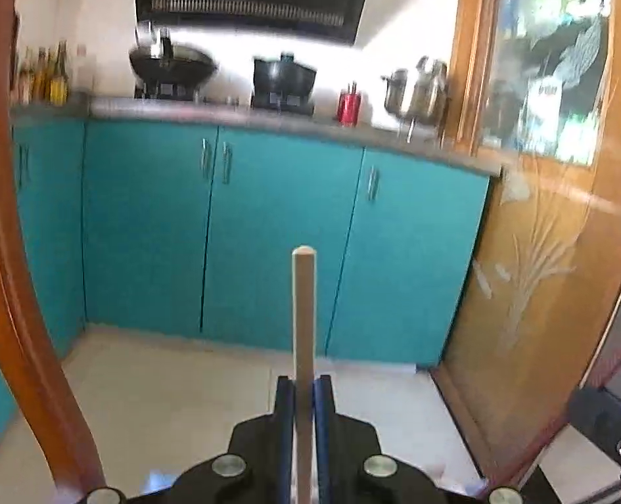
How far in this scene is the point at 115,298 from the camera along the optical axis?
1.227 meters

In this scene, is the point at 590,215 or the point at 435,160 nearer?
the point at 590,215

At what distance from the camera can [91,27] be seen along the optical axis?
4.445 feet

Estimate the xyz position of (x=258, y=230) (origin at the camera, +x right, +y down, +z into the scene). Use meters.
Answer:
(-0.154, -0.063, 1.196)

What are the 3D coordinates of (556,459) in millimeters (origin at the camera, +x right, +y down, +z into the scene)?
(816, 656, 1014)

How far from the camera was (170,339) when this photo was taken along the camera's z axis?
1.319 m

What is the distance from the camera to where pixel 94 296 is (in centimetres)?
121.7

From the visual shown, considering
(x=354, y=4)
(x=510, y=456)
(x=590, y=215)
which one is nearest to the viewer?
(x=590, y=215)

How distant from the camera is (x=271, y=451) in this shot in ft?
0.276

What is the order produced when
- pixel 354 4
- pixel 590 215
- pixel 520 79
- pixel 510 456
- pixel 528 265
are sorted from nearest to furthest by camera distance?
pixel 590 215
pixel 510 456
pixel 528 265
pixel 520 79
pixel 354 4

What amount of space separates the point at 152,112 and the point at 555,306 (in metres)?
1.185

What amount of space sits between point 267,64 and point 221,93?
318 millimetres

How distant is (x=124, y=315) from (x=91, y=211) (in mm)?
366

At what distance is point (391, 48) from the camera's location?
1522 mm

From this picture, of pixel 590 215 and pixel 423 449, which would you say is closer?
pixel 590 215

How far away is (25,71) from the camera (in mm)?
1170

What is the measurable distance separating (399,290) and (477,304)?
264mm

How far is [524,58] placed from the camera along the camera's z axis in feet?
3.531

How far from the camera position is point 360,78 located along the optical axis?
1542 mm

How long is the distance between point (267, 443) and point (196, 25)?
168.9cm

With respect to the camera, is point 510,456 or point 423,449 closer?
point 510,456

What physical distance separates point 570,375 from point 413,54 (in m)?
1.375

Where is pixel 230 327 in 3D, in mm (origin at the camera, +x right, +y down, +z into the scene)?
(-263, 245, 1291)
